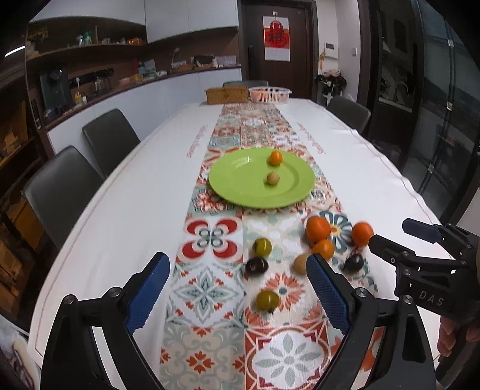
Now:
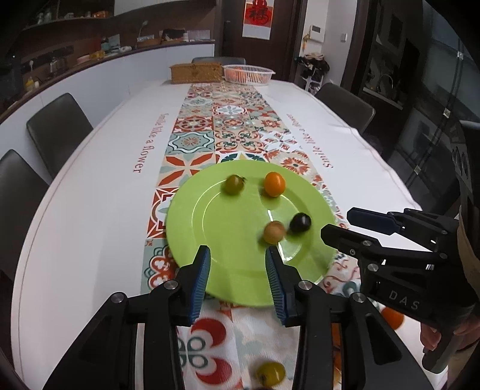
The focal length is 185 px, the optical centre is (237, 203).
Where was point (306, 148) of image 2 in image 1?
[306, 143]
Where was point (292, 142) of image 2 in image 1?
[296, 140]
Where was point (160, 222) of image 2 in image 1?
[205, 179]
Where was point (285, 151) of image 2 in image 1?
[289, 145]
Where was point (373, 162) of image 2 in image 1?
[365, 151]
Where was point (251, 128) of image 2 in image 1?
[267, 133]
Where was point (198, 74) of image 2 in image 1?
[228, 96]
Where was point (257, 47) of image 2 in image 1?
[280, 69]
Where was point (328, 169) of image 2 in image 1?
[321, 154]
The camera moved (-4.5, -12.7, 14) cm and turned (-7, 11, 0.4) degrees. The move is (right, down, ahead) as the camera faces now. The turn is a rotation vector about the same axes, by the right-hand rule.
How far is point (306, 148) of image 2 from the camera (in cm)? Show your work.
Same point in image 1: (306, 143)
Lens distortion: too large to triangulate
Depth by eye ≈ 38.4 cm
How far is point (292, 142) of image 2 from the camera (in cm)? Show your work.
Same point in image 1: (296, 140)
Lens distortion: too large to triangulate
Depth by eye ≈ 39.3 cm
